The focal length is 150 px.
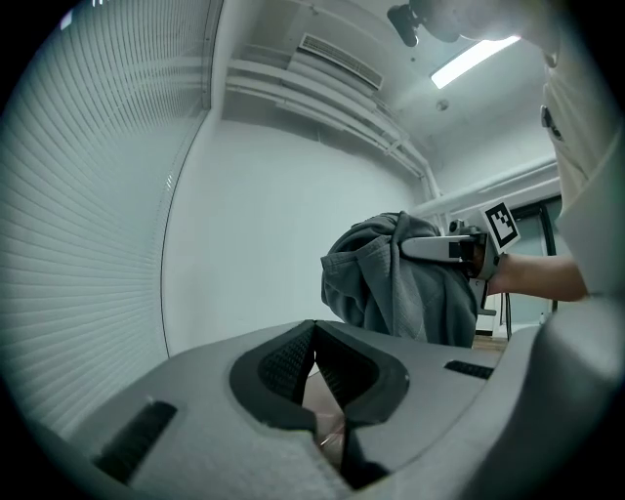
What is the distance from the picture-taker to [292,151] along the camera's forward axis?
1.291 metres

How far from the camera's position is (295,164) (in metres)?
1.280

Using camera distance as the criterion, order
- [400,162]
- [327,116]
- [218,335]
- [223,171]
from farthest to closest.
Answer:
1. [400,162]
2. [327,116]
3. [223,171]
4. [218,335]

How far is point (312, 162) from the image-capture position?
1375 millimetres

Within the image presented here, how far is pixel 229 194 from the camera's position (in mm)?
978

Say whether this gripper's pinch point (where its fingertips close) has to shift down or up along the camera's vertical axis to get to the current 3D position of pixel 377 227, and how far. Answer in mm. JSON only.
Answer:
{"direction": "up", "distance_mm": 83}

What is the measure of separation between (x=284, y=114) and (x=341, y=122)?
667 mm

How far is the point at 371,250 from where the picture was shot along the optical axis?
16.7cm

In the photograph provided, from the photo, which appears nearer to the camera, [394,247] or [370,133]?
[394,247]

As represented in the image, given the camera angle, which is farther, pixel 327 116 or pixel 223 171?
pixel 327 116

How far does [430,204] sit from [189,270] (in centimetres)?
278.7

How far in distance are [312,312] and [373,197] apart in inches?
58.06

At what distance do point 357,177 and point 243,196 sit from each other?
4.307ft

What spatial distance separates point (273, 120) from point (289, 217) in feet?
3.836

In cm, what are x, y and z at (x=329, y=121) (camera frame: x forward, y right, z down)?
(128.5, 17.6, -136.4)

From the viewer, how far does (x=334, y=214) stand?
136.2cm

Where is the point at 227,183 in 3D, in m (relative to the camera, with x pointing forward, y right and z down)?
(0.983, -0.660, -0.504)

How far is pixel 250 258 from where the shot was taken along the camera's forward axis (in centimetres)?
97.7

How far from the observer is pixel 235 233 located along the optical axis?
3.149ft

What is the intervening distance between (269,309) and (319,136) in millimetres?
1888

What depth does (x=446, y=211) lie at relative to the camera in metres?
1.719

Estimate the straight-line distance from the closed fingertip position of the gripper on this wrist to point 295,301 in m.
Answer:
1.020

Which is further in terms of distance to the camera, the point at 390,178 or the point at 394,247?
the point at 390,178

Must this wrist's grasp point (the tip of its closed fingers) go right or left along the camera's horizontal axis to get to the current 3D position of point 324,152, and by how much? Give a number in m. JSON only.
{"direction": "right", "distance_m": 0.121}

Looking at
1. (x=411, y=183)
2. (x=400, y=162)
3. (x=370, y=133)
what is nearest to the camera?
(x=370, y=133)

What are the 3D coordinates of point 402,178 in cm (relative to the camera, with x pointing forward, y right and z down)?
(219.2, 155.9, -122.9)

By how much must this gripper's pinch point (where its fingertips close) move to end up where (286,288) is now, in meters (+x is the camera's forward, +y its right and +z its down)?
(0.941, -0.203, 0.240)
